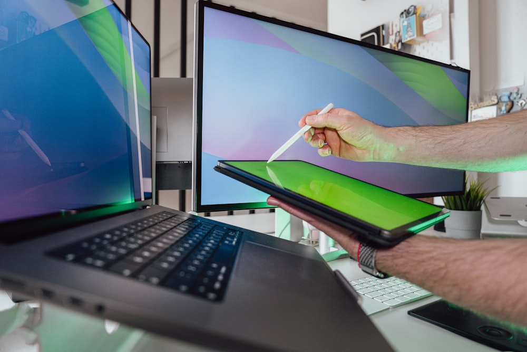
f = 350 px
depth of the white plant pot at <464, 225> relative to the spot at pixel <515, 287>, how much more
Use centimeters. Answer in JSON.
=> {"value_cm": 53.8}
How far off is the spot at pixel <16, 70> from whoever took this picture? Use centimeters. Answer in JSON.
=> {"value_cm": 28.2}
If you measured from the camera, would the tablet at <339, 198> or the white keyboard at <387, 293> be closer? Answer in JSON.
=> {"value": "tablet"}
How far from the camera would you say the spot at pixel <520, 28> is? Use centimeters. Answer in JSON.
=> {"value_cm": 114.2}
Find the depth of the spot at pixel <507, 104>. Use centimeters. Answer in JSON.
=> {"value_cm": 114.3}
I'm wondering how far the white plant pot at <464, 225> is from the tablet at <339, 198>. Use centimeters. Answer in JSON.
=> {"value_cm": 58.2}
